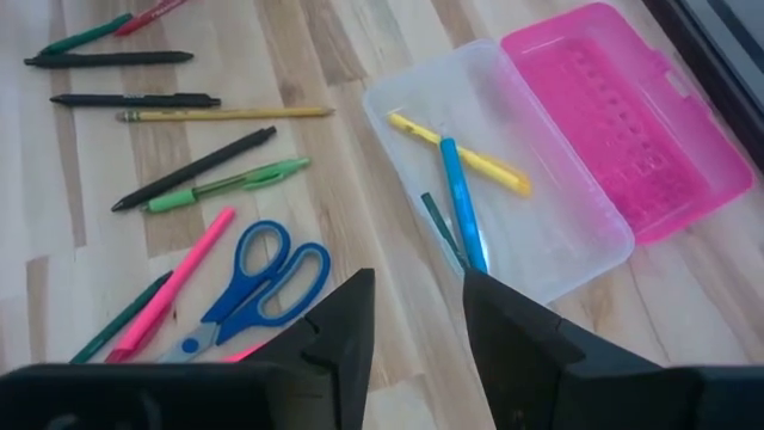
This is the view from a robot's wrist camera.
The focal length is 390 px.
Query: In the camera view, which side of the blue pen @ [461, 204], right or left, faces away from the gripper?
A. left
B. right
Result: B
Query: If a left-to-right scan line sweeps across the photo, does it pass the gripper before or after the blue pen @ [461, 204]?
A. before
B. after
Result: A
